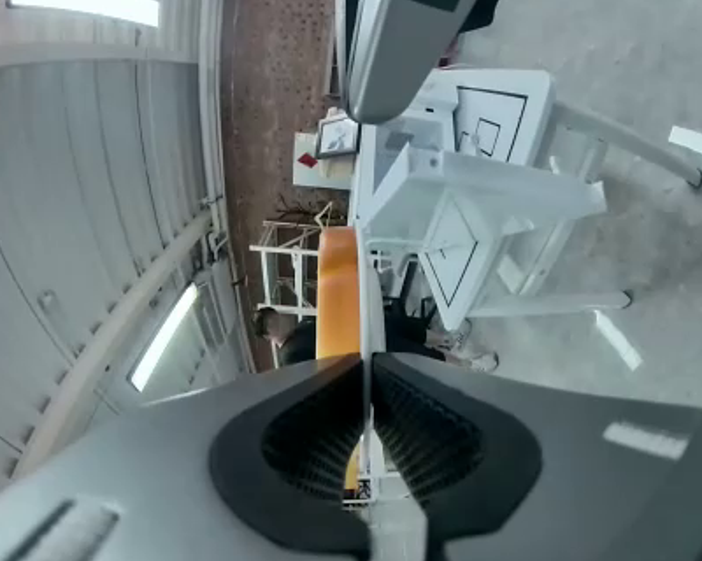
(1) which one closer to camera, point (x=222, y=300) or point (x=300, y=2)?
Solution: point (x=300, y=2)
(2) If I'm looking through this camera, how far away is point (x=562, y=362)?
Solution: about 1.0 metres
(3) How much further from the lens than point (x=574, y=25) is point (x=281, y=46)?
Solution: about 1.5 metres
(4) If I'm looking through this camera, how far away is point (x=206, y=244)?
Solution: about 3.2 metres
